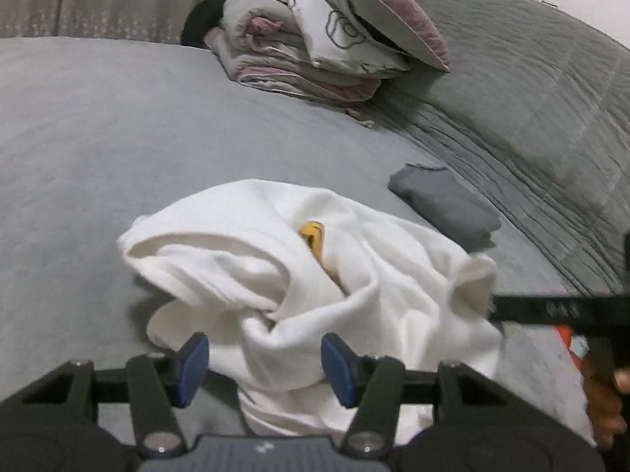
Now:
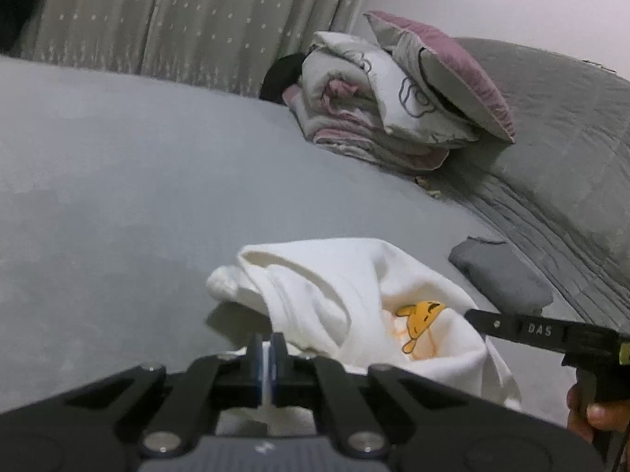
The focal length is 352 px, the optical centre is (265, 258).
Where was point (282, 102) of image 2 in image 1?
[204, 45]
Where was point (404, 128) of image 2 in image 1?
[332, 60]
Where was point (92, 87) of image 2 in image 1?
[7, 55]
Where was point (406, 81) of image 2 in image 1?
[333, 14]
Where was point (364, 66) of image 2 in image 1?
[288, 2]
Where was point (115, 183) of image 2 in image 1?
[32, 148]
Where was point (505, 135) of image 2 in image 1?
[439, 64]
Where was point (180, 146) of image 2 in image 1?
[98, 101]
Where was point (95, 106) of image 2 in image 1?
[10, 73]
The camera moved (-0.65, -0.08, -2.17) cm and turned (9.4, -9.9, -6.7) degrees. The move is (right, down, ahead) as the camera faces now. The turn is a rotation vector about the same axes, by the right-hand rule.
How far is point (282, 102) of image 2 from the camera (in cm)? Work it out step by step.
Same point in image 1: (204, 45)
Lens distortion: too large to triangulate
Depth by eye ~ 176.1 cm
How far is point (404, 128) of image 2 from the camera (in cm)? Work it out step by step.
Same point in image 1: (332, 60)
Lens distortion: too large to triangulate
Depth by eye ~ 86.5 cm
